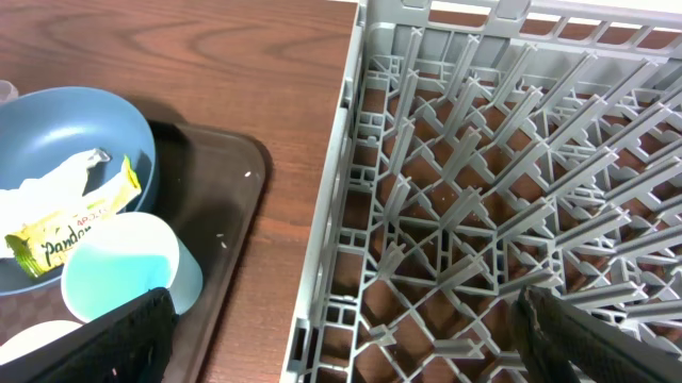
1. Pick the nearer of the spot at pixel <303, 122> and the spot at pixel <417, 266>.
The nearer one is the spot at pixel <417, 266>.
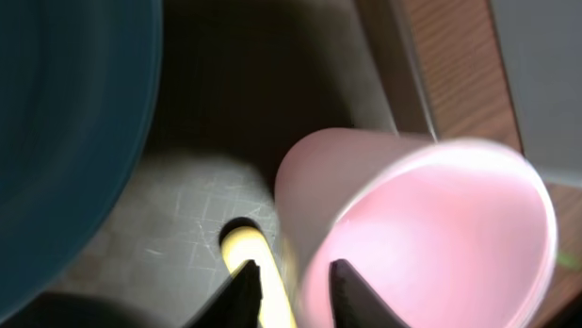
2. Pick the nearer of the spot at pixel <235, 160> and the spot at pixel <433, 89>.
The nearer one is the spot at pixel <235, 160>.
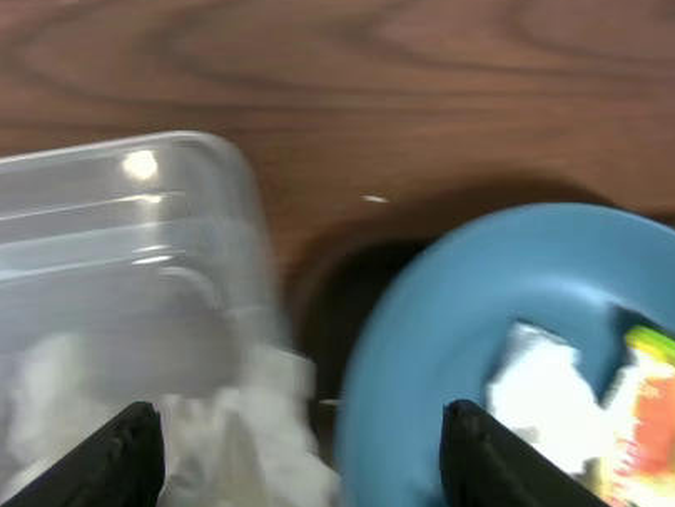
3. Pick the nearer of the spot at pixel <94, 380> and the spot at pixel <144, 52>.
The nearer one is the spot at pixel <94, 380>.
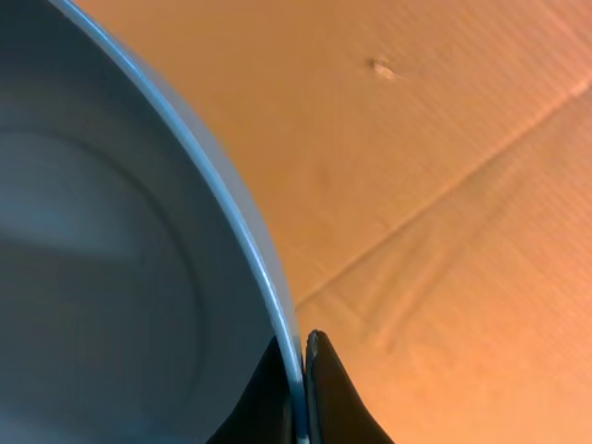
4. Pick the nearer of the spot at pixel <337, 233> and the spot at pixel <413, 45>.
The nearer one is the spot at pixel <413, 45>.
